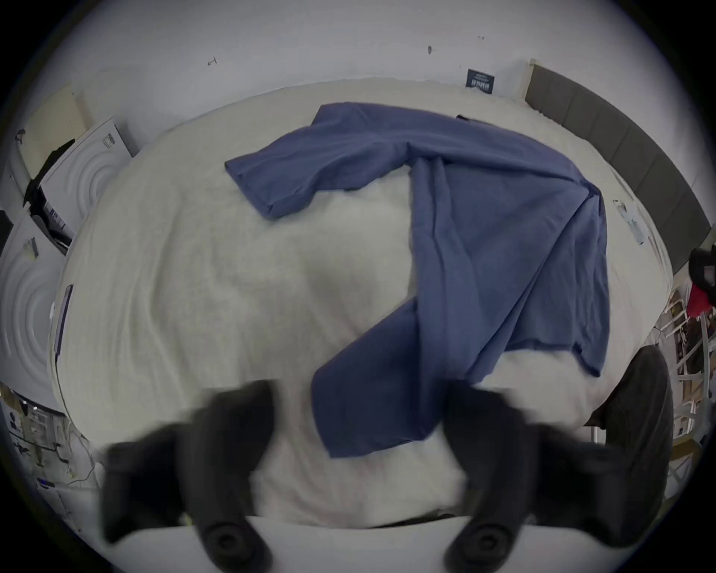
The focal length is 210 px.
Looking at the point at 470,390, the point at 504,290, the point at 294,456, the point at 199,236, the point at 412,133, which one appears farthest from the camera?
the point at 412,133

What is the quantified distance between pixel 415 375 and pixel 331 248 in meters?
0.109

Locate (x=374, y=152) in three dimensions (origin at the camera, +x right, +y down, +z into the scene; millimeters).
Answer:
(17, -140, 191)

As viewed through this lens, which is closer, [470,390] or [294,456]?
[470,390]

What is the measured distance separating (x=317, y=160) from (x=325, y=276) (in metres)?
0.154

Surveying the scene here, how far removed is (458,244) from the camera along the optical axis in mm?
156

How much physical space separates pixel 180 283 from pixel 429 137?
0.319 m

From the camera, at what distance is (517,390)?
0.370 ft

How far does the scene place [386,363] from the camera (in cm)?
12.0

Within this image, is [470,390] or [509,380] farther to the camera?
[509,380]

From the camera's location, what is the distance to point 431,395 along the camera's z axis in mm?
107

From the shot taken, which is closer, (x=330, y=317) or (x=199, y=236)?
(x=330, y=317)

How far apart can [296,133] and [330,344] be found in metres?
0.304

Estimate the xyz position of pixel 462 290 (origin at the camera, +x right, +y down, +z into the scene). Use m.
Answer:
(0.074, 0.002, 0.139)

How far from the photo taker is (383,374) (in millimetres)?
117

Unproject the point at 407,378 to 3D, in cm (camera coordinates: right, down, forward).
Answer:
(2.9, 5.4, 11.7)

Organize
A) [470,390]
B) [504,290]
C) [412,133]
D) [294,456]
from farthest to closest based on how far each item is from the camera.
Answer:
[412,133] > [504,290] > [294,456] > [470,390]

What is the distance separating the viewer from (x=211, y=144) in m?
0.290

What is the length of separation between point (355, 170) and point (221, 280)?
16.1cm

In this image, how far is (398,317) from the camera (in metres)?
0.130

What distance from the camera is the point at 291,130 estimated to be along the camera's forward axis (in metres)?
0.268

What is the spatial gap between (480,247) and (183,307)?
0.256m

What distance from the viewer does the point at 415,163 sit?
0.201 metres
